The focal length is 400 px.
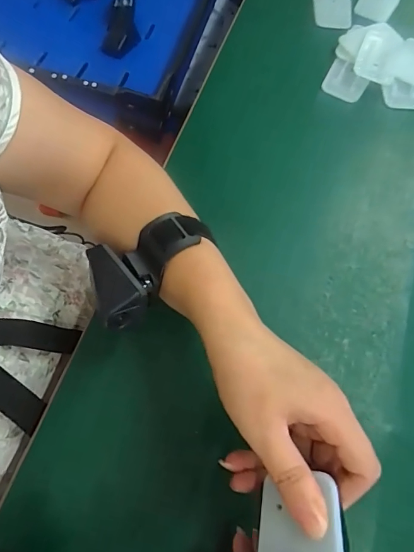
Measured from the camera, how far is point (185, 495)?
11.71 inches

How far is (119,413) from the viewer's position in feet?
1.029

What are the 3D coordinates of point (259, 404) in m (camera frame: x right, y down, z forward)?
(0.027, 0.065, 0.210)

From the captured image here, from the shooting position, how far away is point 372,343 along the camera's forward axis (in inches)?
13.00

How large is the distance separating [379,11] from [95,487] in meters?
0.611

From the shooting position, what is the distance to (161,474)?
0.303 meters

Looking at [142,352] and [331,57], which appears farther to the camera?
[331,57]

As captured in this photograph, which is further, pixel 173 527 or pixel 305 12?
pixel 305 12

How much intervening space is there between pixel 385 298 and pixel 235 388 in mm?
190

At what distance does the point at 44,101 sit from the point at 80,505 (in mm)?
282

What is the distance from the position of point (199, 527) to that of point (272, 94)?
0.434 meters

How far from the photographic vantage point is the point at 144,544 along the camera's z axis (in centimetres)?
28.2

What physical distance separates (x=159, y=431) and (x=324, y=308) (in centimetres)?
16.5

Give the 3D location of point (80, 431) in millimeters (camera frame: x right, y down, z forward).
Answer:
(-95, 115, 307)

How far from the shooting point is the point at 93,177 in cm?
30.4

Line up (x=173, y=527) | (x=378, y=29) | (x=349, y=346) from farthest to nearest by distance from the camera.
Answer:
1. (x=378, y=29)
2. (x=349, y=346)
3. (x=173, y=527)

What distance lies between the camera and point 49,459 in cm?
29.6

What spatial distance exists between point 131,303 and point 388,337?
214mm

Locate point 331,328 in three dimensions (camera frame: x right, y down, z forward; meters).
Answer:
(0.103, 0.042, 0.336)

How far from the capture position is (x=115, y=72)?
0.646 meters

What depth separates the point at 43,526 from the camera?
279 millimetres

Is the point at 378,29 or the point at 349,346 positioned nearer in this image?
the point at 349,346

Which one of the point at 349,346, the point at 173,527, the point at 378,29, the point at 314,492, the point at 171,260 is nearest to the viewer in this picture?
the point at 314,492
